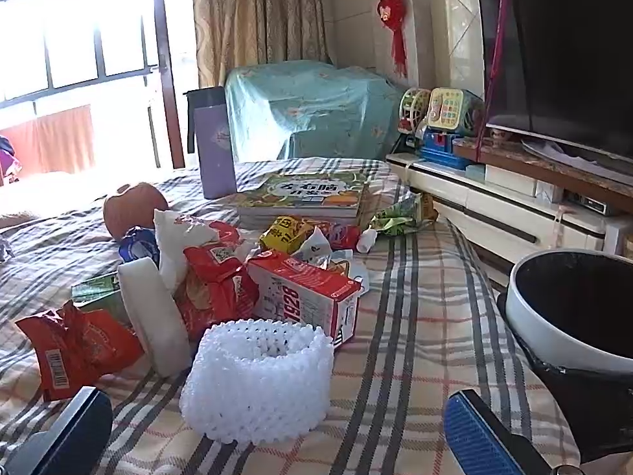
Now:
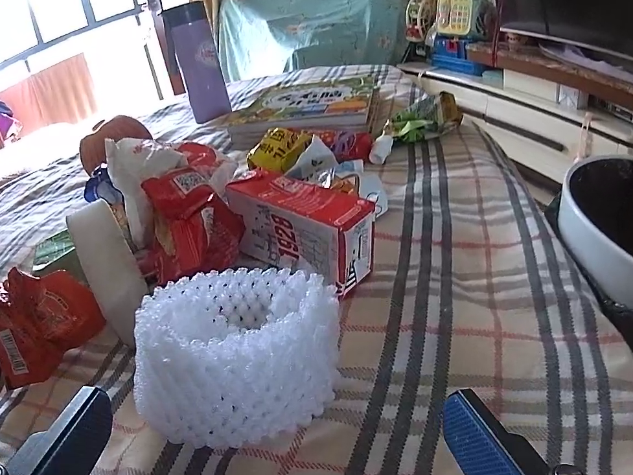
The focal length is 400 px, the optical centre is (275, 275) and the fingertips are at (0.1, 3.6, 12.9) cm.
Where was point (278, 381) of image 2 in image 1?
[294, 392]
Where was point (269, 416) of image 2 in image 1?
[283, 419]
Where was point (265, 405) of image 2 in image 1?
[283, 410]
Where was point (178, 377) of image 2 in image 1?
[230, 382]
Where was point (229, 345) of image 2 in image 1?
[265, 364]
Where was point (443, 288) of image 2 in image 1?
[407, 349]
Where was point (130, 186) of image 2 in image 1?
[172, 251]
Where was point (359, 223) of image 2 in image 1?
[349, 297]
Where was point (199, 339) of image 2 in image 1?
[246, 358]
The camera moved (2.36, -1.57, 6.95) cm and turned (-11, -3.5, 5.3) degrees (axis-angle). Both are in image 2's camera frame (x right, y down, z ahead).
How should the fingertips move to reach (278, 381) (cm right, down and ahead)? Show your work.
Same point in image 1: (294, 392)
Lens distortion: small
With the camera's turn undone = (294, 392) rotated by (11, 3.5, -5.3) degrees = (324, 309)
Shift in y = 309 - 381 = -72 px
Pixels from centre = 309 - 275 = 34 px
Depth = (focal length * move down - pixels from centre * move ahead) / shift = (400 * (-1.57) - 34 * 6.95) / (-72) = (-628 - 236.3) / (-72) = -864.3 / (-72) = 12.0 cm
Right of the camera = (x - centre x) * depth / focal length = (278 - 275) * 12.0 / 400 = 0.1 cm
Down from the camera = (y - centre y) * depth / focal length = (381 - 275) * 12.0 / 400 = 3.2 cm
Offset = (right, down, depth) - fingertips = (0.1, 3.2, 12.0) - (0.1, 3.6, 12.9) = (0.0, -0.4, -0.9) cm
Between the fingers? yes
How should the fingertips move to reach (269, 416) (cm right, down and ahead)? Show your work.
Same point in image 1: (283, 419)
Lens distortion: small
With the camera's turn undone = (283, 419) rotated by (11, 3.5, -5.3) degrees = (316, 335)
Shift in y = 335 - 416 = -81 px
Pixels from centre = 335 - 275 = 60 px
Depth = (focal length * move down - pixels from centre * move ahead) / shift = (400 * (-1.57) - 60 * 6.95) / (-81) = (-628 - 417) / (-81) = -1045 / (-81) = 12.9 cm
Right of the camera ~ -0.2 cm
Down from the camera ~ 4.7 cm
Offset = (right, down, depth) - fingertips = (-0.2, 4.7, 12.9) - (0.1, 3.6, 12.9) = (-0.3, 1.1, 0.0) cm
Between the fingers? maybe
